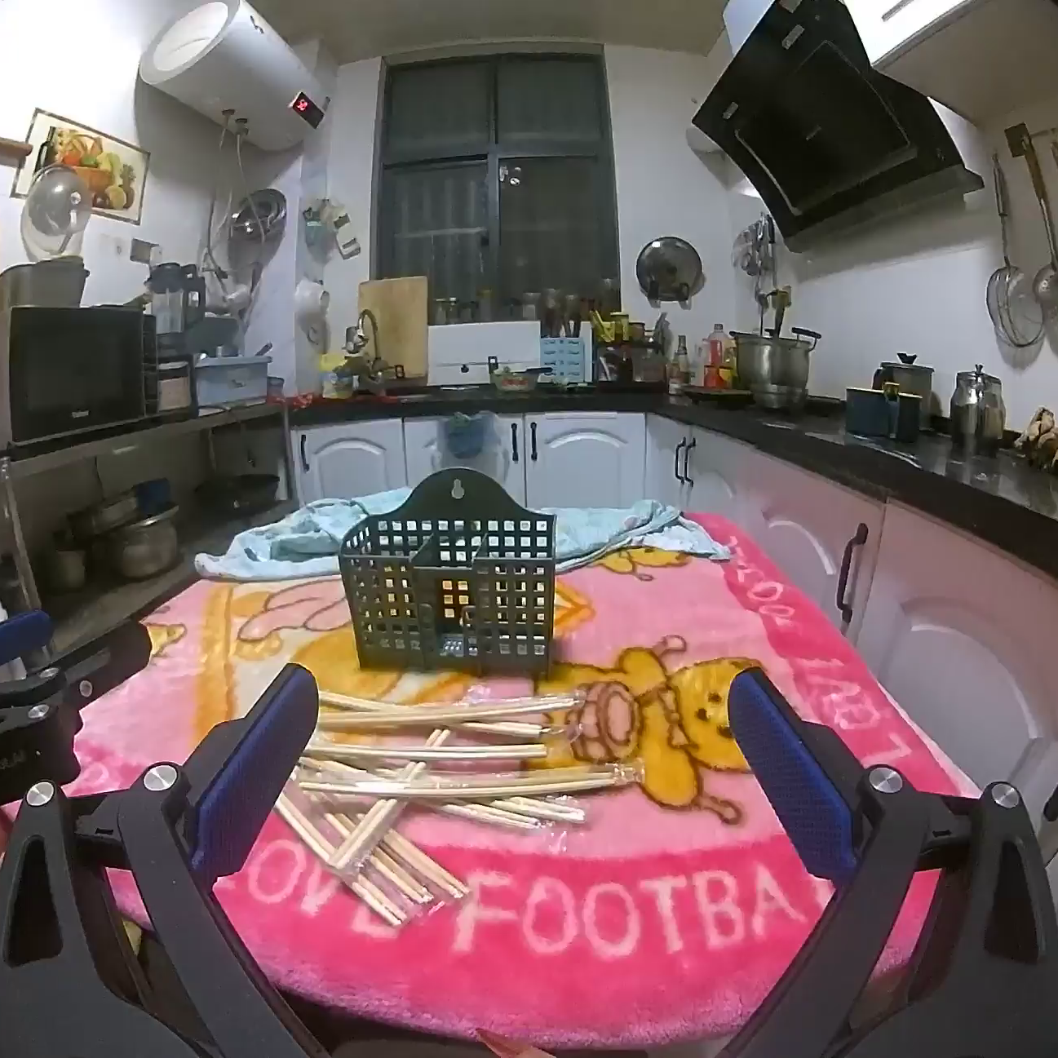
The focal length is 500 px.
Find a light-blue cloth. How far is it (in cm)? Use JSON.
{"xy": [298, 547], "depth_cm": 67.0}
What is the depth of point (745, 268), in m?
1.74
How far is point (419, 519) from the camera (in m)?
0.45
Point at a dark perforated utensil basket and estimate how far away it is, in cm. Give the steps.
Location: (457, 540)
Endpoints: (444, 669), (449, 469)
Size in the image = sqrt((449 - 444)^2 + (669 - 469)^2) = 200 px
True size ≈ 17.3 cm
Depth = focal length * true size / size in the image = 500 * 17.3 / 200 = 43.2 cm
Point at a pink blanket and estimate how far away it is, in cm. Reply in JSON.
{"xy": [652, 923], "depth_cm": 18.2}
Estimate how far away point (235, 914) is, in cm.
17.0
